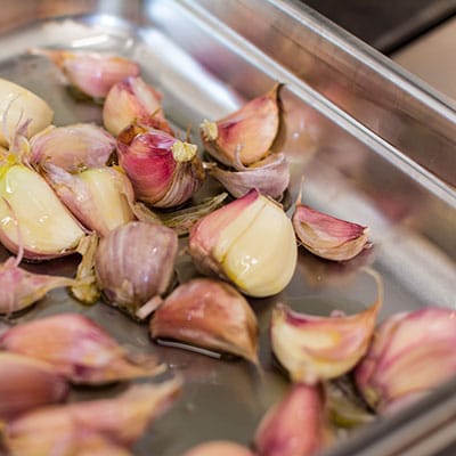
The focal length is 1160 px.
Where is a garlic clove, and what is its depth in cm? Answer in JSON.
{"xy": [78, 350], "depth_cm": 28.2}
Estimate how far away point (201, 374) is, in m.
0.301
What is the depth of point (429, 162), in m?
0.354
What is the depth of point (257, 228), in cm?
31.2
